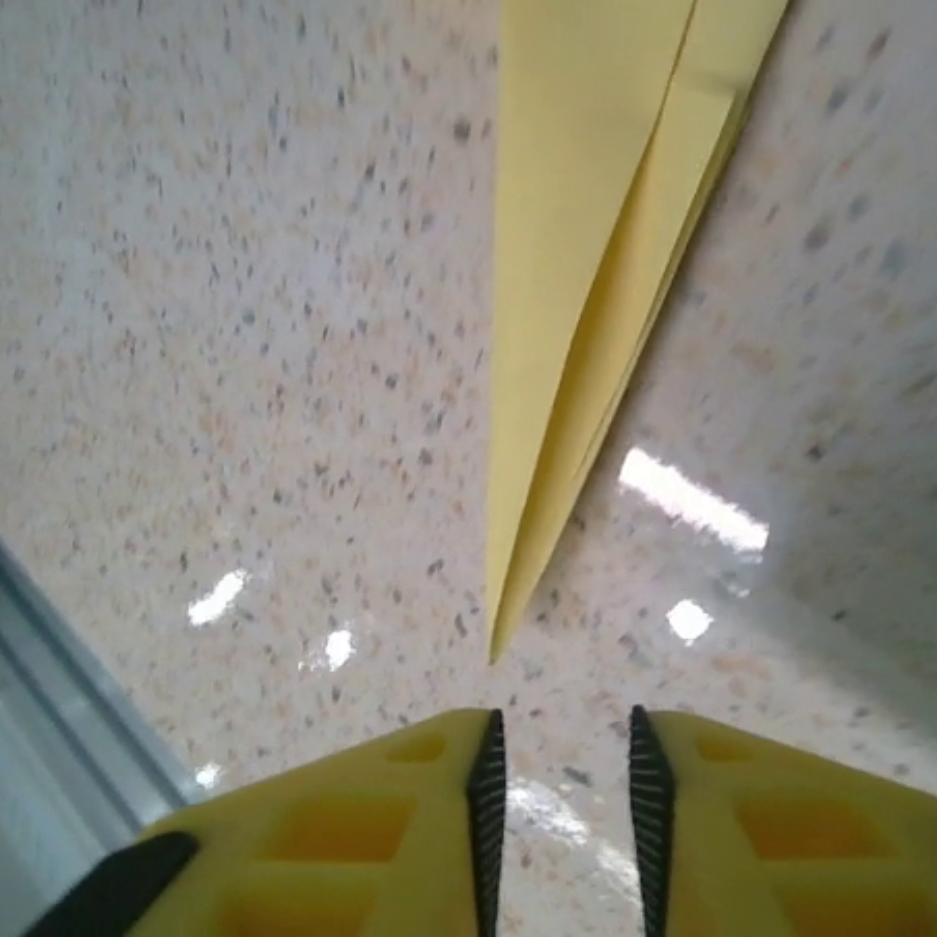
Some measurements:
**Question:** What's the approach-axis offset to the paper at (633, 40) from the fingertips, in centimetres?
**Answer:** About 5.7 centimetres

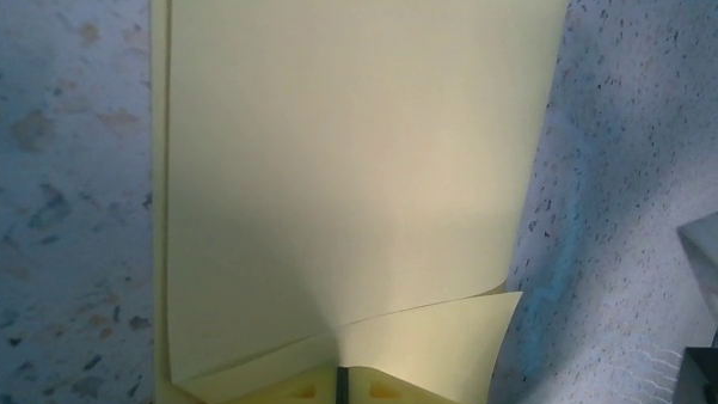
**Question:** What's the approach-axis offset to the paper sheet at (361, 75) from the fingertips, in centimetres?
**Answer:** About 1.3 centimetres

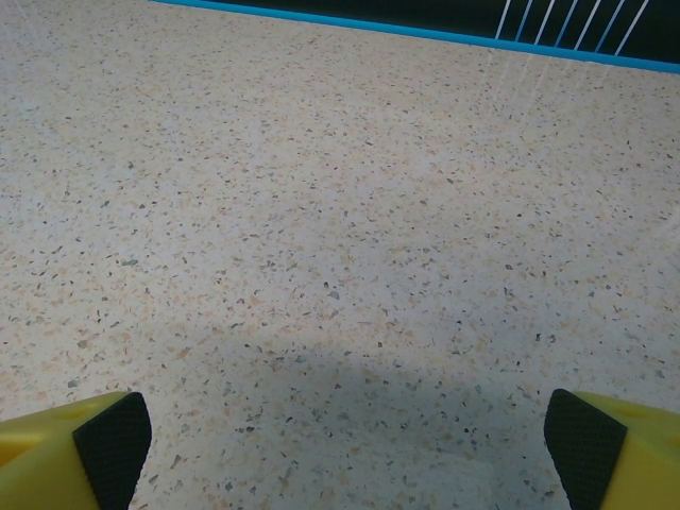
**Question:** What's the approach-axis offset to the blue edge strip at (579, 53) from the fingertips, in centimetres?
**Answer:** About 33.6 centimetres

